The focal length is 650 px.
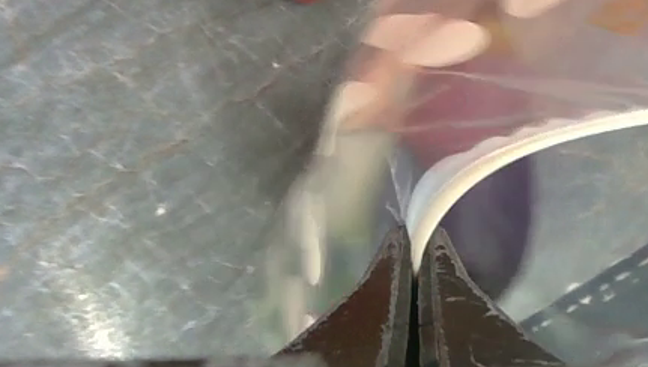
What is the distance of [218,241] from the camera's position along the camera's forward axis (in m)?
0.382

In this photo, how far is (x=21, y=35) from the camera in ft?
1.209

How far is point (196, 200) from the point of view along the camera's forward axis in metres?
0.381

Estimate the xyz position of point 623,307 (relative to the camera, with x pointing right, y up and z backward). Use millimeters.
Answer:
(207, -87, -427)

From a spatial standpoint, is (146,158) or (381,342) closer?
(381,342)

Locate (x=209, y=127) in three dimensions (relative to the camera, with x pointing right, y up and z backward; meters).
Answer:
(-0.063, 0.032, -0.384)

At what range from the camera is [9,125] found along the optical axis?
36.6 centimetres

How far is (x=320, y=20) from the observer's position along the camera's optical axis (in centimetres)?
39.8

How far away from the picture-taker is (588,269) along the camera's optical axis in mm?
425

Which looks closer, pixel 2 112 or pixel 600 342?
pixel 2 112

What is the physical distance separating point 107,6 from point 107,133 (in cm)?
7.0

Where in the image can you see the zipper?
[618, 119]

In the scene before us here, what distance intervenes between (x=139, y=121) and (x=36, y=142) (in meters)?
0.051

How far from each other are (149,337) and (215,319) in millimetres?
35

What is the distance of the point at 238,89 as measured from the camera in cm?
38.7

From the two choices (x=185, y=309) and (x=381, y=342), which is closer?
(x=381, y=342)

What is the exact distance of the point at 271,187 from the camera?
15.28 inches

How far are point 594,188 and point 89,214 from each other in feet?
1.036
